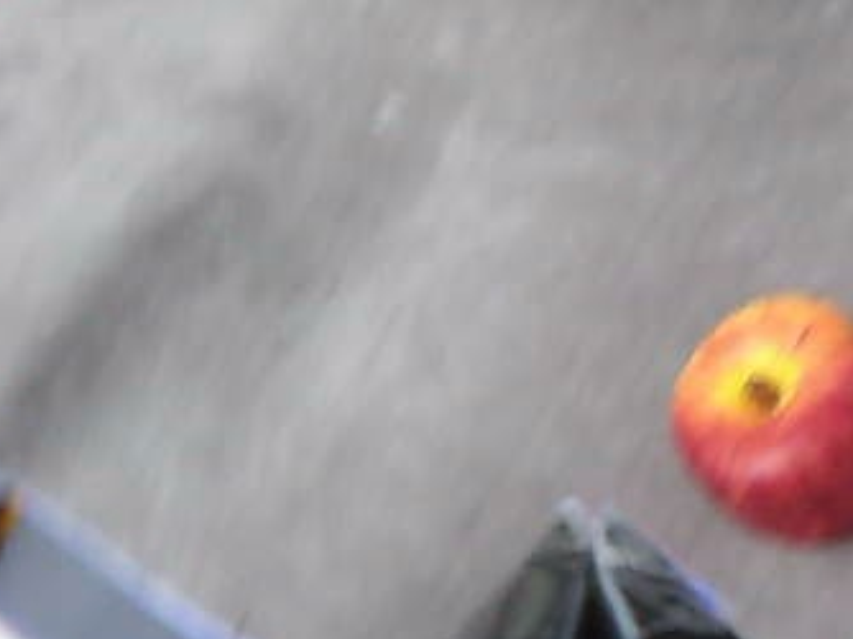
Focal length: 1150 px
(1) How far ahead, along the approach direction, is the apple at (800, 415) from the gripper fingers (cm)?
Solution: Something like 17.5 cm.
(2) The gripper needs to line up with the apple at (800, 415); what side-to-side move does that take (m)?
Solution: Estimate: 0.059 m to the right.
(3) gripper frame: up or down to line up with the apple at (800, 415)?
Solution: It's down in the gripper's frame.
